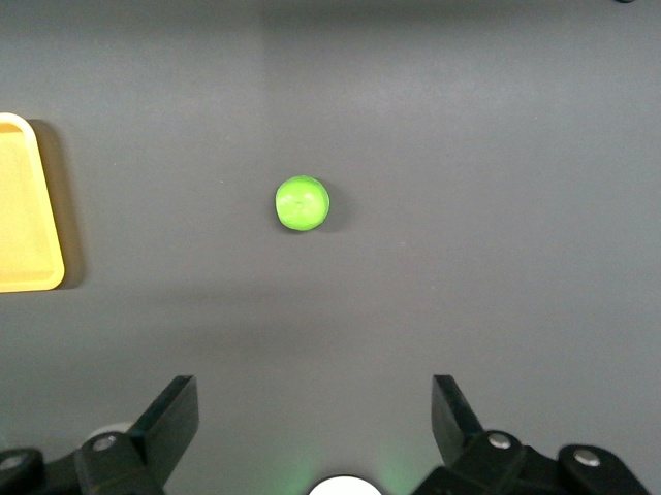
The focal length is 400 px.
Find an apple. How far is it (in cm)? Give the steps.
Location: (304, 201)
Edge pixels: (302, 175), (302, 231)
Size in pixels = 231 − 175 = 56 px
True size ≈ 7.7 cm
Depth = focal length × true size / size in pixels = 400 × 7.7 / 56 = 55.0 cm
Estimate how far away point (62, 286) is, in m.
0.653
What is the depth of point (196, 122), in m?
0.589
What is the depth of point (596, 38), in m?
0.548
